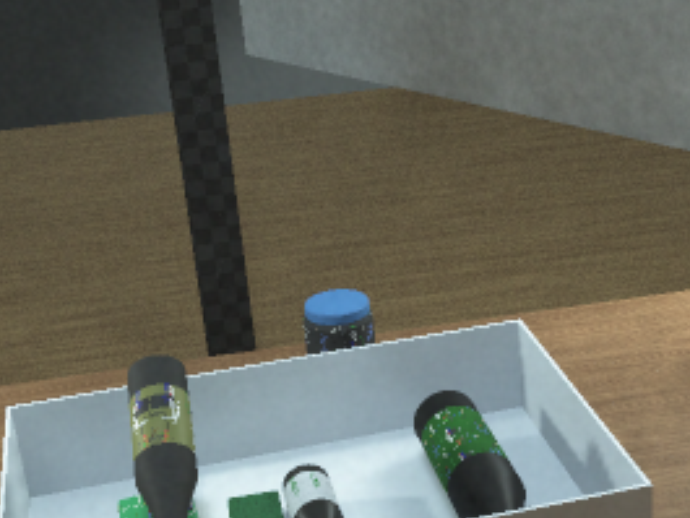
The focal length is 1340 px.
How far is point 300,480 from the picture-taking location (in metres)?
1.435

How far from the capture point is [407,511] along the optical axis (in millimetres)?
1452

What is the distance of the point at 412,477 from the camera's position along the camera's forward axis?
1516mm

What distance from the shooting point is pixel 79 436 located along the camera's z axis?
5.063 feet
